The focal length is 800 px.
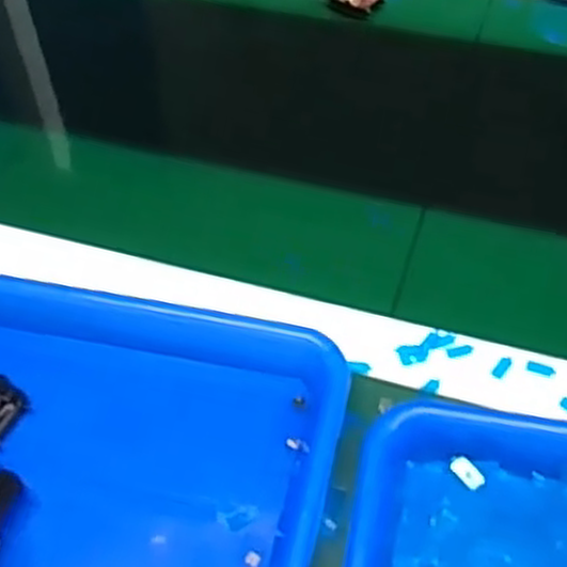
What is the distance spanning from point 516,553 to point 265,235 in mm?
861

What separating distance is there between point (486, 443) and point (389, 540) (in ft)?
0.224

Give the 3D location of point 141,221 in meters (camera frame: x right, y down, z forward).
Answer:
(-0.200, -0.091, 1.153)

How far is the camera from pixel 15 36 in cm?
94.0

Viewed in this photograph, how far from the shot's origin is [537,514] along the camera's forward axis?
393 millimetres

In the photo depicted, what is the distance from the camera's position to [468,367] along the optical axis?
0.449m

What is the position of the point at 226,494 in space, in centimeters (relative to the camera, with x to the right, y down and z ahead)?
(-2.7, 10.2, 41.5)

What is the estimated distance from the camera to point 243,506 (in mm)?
407

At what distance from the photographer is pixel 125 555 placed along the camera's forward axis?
40.1cm

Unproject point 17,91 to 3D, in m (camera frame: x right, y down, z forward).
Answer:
(-0.327, -0.239, 0.988)

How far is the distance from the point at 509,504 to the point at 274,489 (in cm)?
11.3

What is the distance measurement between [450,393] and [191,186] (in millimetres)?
783

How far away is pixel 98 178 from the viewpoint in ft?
3.606

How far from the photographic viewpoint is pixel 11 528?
405 millimetres

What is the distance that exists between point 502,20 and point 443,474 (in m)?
0.427

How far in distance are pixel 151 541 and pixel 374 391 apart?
5.28 inches

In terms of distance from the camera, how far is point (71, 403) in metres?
0.451

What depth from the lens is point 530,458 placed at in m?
0.402
